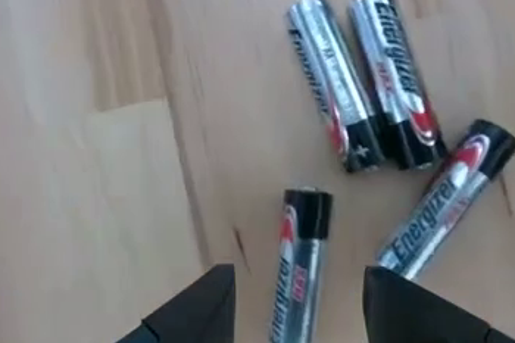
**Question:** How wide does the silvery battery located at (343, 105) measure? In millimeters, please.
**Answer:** Best guess: 13 millimeters.

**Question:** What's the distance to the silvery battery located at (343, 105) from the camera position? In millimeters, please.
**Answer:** Estimated at 130 millimeters.

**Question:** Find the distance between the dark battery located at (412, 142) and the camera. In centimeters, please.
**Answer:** Estimated at 13 centimeters.

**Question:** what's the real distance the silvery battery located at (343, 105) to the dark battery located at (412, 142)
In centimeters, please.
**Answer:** The distance is about 2 centimeters.

